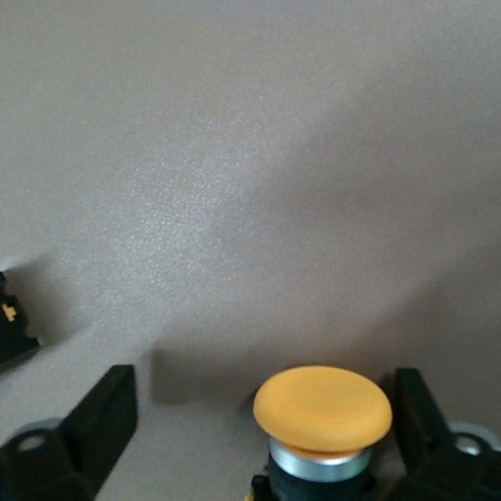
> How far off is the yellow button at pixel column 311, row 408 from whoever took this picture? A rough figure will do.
13 cm
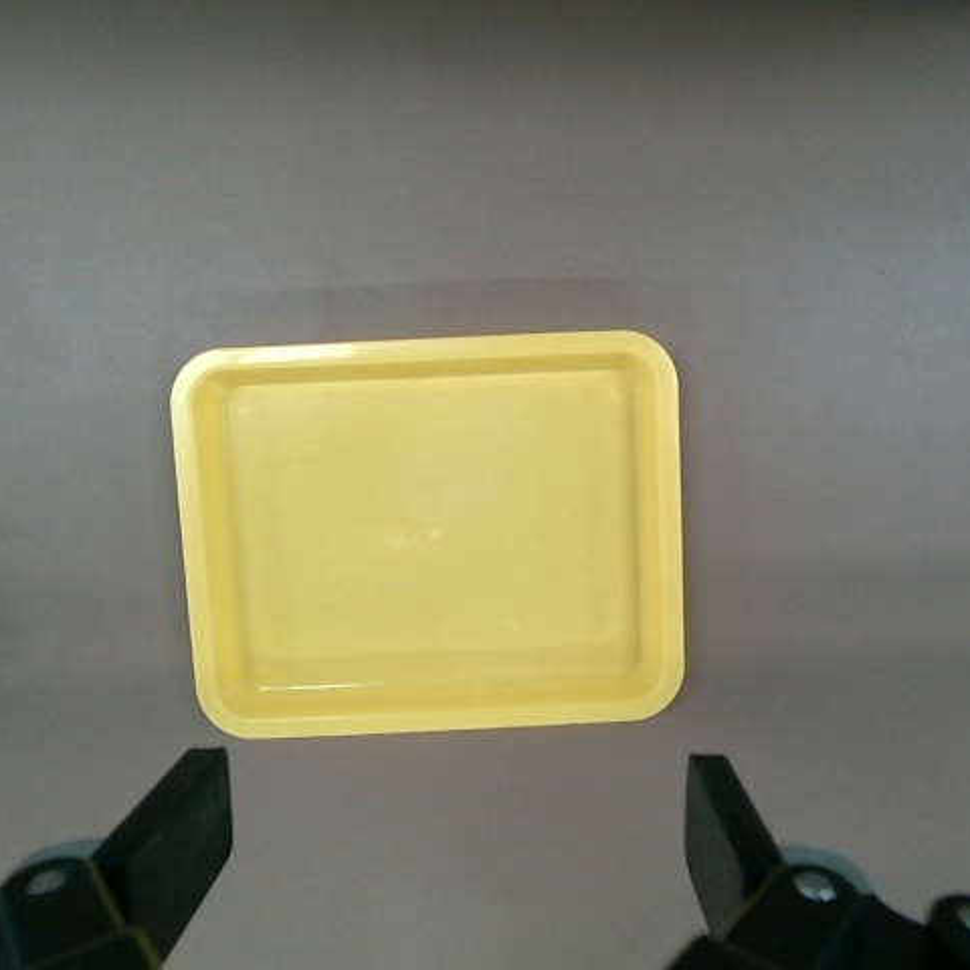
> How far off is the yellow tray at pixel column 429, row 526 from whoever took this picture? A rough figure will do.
55 cm
